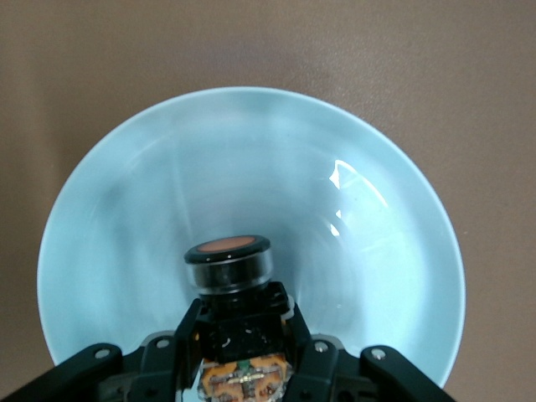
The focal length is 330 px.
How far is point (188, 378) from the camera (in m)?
0.09
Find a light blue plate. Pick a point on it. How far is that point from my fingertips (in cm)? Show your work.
Where the fingertips would meet: pixel (248, 320), depth ≈ 16.4 cm
Light blue plate: pixel (213, 163), depth ≈ 14.3 cm
Ahead = object depth − fingertip depth = 14.3 − 16.4 = -2.1 cm
Right of the fingertips ≈ -1.4 cm
Down from the fingertips ≈ -7.7 cm
Straight-line distance = √(ahead² + right² + down²) = √((-2.1)² + (-1.4)² + (-7.7)²) = 8.1 cm
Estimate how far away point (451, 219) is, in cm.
14.8
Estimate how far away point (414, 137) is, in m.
0.14
